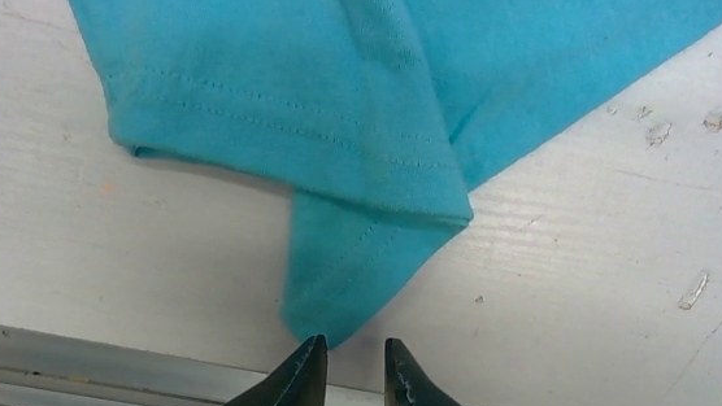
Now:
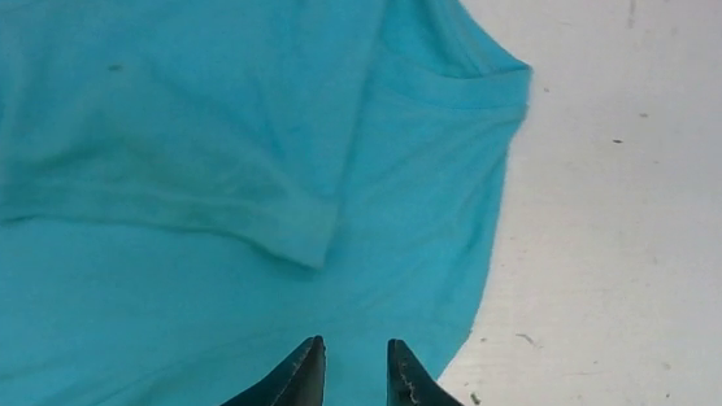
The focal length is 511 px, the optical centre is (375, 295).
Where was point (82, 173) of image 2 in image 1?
out of view
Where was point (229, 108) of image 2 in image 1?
out of view
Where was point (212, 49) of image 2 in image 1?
out of view
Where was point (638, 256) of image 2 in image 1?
out of view
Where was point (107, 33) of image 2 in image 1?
out of view
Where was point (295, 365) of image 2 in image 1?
on the gripper
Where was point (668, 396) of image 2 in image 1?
out of view
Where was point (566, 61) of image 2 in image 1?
out of view
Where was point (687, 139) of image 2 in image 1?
out of view
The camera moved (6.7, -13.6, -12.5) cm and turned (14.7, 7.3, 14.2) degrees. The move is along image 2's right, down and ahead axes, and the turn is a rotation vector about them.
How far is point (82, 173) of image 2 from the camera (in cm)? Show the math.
Match in image 1: out of view, so can't triangulate
Depth by eye ≈ 22.9 cm
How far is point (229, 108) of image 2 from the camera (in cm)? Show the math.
Match in image 1: out of view, so can't triangulate
Depth by eye ≈ 23.9 cm
